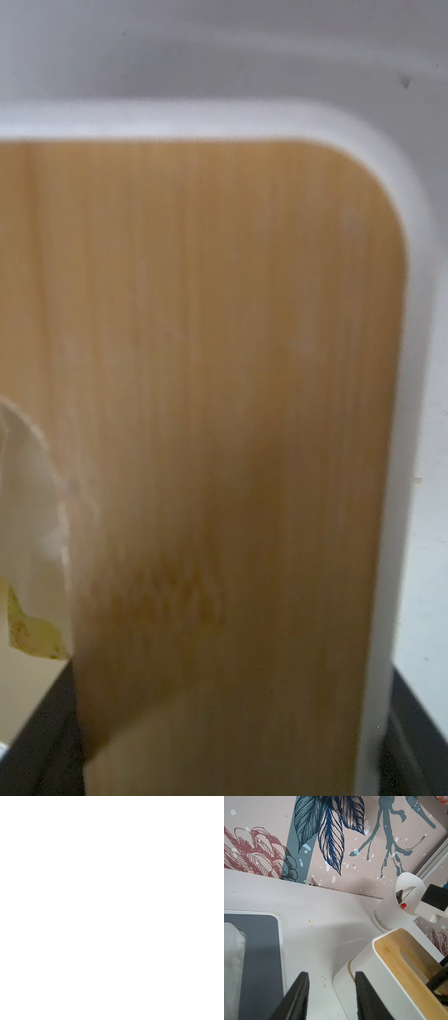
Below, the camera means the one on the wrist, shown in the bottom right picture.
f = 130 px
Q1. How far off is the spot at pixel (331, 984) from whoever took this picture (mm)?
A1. 240 millimeters.

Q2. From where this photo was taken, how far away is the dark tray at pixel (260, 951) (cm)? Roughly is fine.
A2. 22 centimeters.

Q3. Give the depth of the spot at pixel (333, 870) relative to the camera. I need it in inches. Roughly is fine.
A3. 20 inches.

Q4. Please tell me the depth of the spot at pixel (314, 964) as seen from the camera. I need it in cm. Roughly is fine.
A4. 25 centimeters.

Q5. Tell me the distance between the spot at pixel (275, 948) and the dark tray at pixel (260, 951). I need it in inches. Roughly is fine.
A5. 1 inch.

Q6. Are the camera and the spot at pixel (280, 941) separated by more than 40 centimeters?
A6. No.

